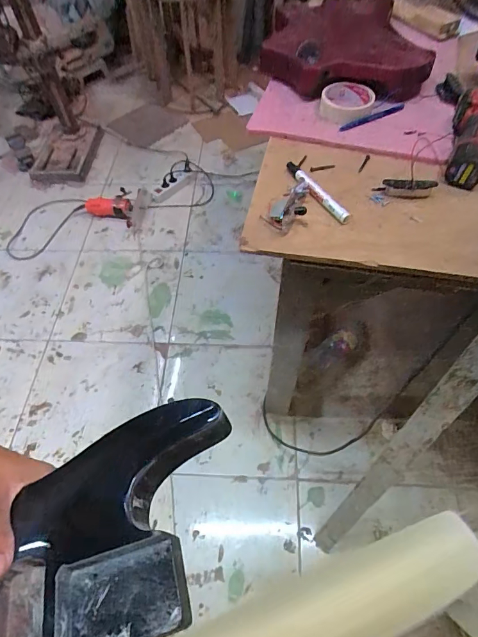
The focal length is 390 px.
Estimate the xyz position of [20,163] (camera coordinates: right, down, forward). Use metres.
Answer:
(-0.964, -0.682, 1.737)

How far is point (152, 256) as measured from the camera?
1460 millimetres

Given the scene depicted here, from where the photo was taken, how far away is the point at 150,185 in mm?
1645

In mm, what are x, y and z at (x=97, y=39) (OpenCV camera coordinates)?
(-701, -1379, 1948)

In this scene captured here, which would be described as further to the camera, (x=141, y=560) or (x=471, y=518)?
(x=471, y=518)

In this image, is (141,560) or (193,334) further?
(193,334)

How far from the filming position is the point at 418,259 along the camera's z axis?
1.639ft

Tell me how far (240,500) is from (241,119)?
67.77 inches

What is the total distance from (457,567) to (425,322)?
1.091 m

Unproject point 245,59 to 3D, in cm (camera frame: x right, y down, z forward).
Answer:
(3.2, -137.6, 209.2)

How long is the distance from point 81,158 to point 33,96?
2.213ft

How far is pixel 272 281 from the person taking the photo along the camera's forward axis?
1427 millimetres

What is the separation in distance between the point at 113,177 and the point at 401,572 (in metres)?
1.674

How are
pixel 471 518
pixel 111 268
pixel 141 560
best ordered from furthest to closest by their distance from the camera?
pixel 111 268
pixel 471 518
pixel 141 560

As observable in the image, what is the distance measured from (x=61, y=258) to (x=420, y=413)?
4.424 ft

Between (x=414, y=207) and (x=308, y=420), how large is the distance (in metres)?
0.709

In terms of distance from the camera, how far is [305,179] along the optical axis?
576mm

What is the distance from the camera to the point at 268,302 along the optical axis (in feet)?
4.434

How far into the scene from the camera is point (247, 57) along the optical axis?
6.848 ft

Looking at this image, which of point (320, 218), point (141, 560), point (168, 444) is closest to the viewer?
point (141, 560)

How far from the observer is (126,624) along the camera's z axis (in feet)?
0.875

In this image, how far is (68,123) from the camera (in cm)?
191.4
